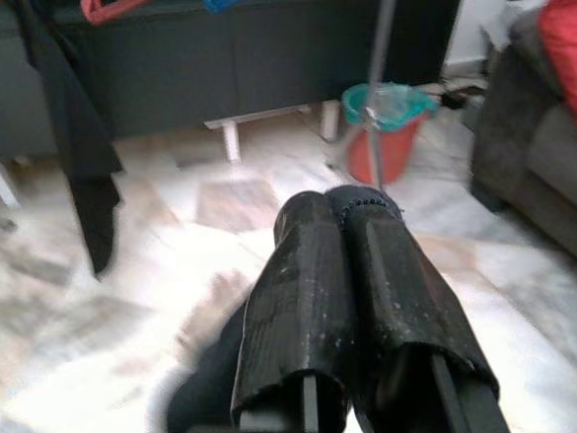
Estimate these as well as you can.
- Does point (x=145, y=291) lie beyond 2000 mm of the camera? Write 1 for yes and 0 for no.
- 0
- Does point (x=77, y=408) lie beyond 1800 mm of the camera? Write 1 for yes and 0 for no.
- 0
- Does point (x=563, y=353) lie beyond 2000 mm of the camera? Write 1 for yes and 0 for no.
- 0
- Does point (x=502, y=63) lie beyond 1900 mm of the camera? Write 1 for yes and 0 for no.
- 0
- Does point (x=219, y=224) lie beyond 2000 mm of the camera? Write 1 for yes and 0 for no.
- 0
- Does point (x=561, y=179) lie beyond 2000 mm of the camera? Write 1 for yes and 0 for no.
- 0
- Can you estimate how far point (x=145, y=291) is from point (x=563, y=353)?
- 984 mm
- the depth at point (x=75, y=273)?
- 1012 mm
